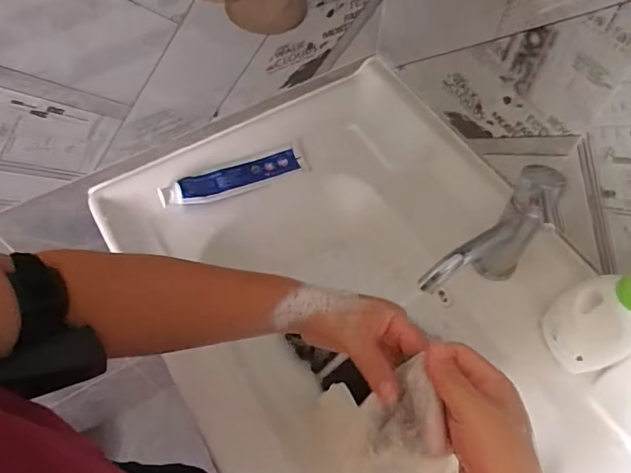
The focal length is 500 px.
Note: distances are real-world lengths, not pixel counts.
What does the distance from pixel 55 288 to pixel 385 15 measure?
578 millimetres

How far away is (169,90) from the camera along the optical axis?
61.4 cm

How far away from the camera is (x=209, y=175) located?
2.283ft

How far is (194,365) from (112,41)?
365 millimetres

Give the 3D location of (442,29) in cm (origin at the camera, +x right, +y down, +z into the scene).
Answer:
(17.6, -28.7, 68.9)

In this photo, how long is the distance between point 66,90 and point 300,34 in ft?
0.985

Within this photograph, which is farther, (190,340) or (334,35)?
(334,35)

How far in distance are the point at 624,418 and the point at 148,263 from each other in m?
0.533

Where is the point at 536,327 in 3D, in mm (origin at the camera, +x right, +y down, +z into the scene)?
(277, 114, 623)

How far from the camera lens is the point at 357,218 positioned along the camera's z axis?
2.413 ft

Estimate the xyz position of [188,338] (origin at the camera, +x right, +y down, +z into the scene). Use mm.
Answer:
(-106, 85, 416)

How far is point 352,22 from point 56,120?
1.337 ft

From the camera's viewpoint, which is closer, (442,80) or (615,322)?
(615,322)

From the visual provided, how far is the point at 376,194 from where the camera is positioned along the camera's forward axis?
28.51 inches

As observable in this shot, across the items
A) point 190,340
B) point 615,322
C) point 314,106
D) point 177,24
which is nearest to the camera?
point 190,340

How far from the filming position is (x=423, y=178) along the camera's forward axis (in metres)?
0.708

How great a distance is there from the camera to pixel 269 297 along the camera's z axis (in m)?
0.408

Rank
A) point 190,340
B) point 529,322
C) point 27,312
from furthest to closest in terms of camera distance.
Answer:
point 529,322
point 190,340
point 27,312

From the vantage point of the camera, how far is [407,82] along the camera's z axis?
0.732 metres

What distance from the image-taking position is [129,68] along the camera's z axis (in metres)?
0.558

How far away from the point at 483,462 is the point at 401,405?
75 mm

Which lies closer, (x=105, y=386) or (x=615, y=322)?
(x=615, y=322)

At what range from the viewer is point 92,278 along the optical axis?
1.258ft
